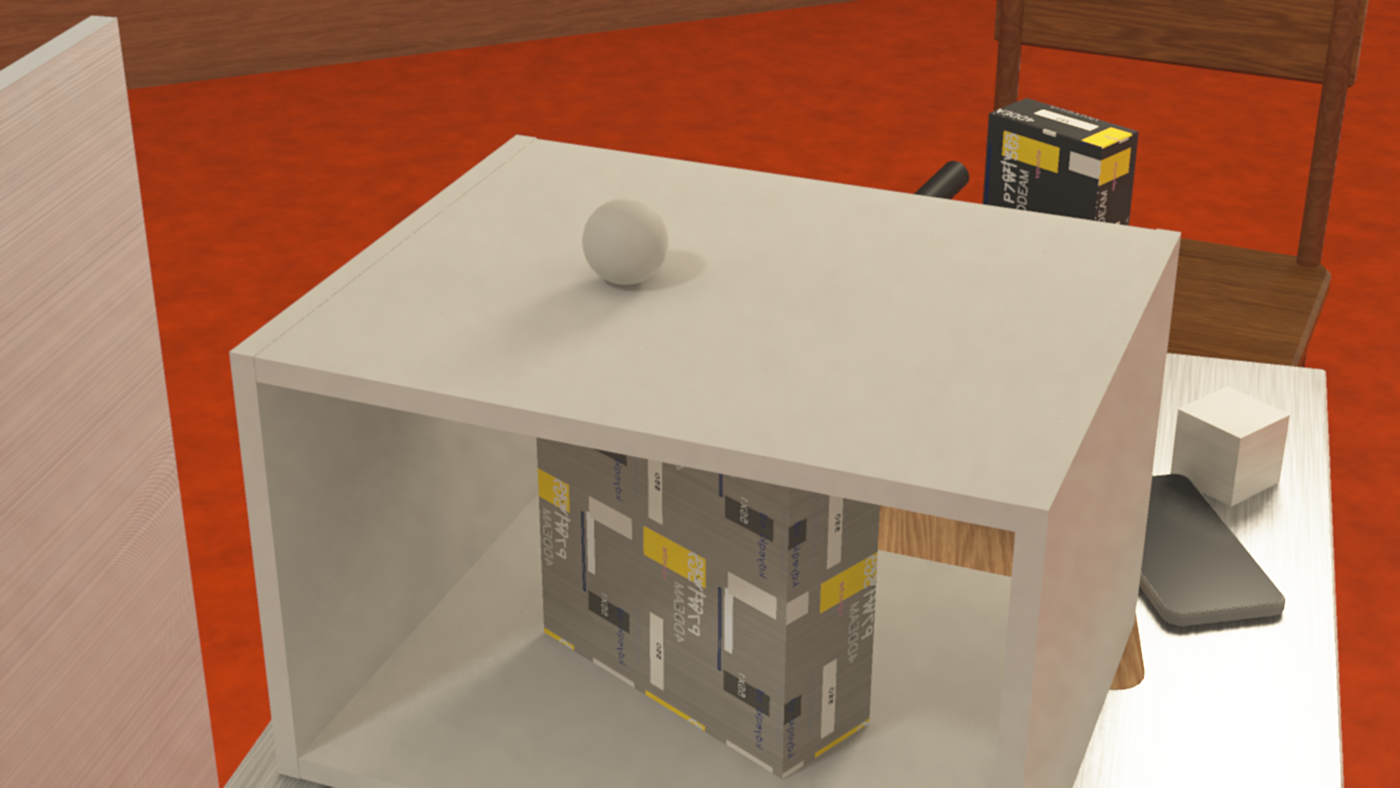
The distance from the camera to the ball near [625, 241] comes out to 93.8 cm.
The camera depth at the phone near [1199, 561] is 116.1 cm.
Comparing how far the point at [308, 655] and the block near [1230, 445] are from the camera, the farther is the block near [1230, 445].
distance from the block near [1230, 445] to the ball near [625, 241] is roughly 45.3 cm
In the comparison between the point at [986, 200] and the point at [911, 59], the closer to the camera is the point at [986, 200].
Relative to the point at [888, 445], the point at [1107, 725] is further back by 21.3 cm.
